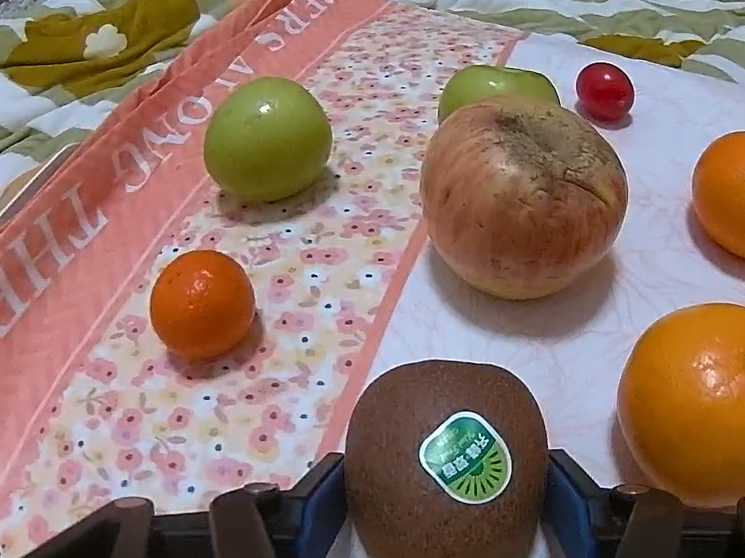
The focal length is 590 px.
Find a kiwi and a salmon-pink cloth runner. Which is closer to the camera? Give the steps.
Kiwi: pixel (446, 457), depth ≈ 12.8 cm
Salmon-pink cloth runner: pixel (24, 400), depth ≈ 18.0 cm
Comparison: 12.8 < 18.0
Closer: kiwi
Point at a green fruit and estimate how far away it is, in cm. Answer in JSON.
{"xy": [266, 146], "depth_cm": 22.0}
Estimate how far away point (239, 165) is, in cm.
22.1
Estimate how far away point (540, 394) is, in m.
0.19
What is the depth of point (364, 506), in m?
0.13
